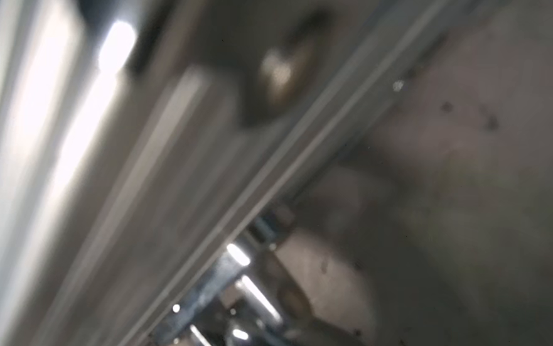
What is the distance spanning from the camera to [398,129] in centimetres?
7.5

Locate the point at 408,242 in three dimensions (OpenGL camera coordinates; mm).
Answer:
(21, -11, -78)

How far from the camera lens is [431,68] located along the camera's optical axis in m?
0.071

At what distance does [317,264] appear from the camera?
0.086 meters

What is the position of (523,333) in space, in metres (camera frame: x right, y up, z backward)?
(0.036, -0.023, -0.073)

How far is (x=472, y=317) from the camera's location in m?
0.076

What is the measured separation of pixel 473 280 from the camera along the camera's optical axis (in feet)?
0.246

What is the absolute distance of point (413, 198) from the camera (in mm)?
76

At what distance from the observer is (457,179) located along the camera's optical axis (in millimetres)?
73

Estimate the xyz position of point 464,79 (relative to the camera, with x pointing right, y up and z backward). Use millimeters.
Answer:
(25, 12, -69)

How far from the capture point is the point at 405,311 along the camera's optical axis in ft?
0.264

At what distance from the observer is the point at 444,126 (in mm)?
72
